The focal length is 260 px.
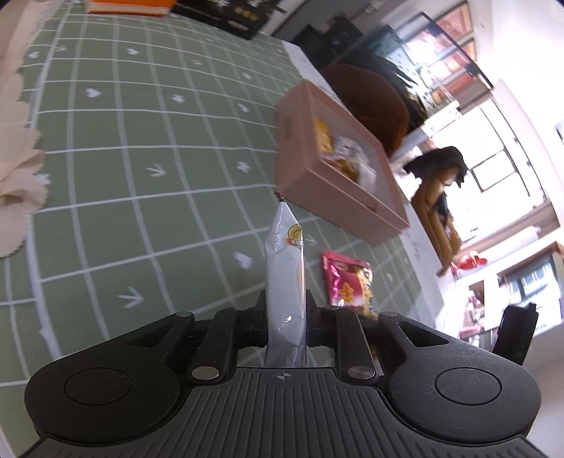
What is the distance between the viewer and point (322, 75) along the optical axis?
1.068 metres

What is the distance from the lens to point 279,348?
0.315 feet

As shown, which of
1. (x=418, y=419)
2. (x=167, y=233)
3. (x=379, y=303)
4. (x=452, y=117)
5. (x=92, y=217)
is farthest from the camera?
(x=452, y=117)

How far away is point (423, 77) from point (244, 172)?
2.530m

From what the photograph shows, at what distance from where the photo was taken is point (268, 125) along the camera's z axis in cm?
34.8

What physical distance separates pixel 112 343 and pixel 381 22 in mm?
2695

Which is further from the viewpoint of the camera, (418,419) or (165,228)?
(165,228)

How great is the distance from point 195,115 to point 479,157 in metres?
4.766

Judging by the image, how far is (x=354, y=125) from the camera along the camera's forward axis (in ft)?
1.391

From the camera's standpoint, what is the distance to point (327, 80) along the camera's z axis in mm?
1061

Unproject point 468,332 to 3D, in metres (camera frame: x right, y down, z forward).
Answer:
(1.943, 1.038, 2.109)

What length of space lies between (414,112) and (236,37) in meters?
1.857

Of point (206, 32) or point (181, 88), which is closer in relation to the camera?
point (181, 88)

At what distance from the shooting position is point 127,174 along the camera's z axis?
18.1 centimetres

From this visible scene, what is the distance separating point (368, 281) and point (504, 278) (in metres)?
4.186

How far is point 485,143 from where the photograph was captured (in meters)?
3.230

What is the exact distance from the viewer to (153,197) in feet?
0.623

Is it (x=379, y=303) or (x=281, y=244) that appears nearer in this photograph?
(x=281, y=244)

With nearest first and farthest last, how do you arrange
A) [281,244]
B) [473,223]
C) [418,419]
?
[418,419] → [281,244] → [473,223]

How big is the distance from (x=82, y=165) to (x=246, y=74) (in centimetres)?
32.4

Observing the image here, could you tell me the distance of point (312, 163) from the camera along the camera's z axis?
260 millimetres

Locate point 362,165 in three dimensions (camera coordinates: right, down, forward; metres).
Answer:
(0.119, -0.102, 0.373)

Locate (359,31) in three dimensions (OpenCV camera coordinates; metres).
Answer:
(0.696, -1.823, 1.795)
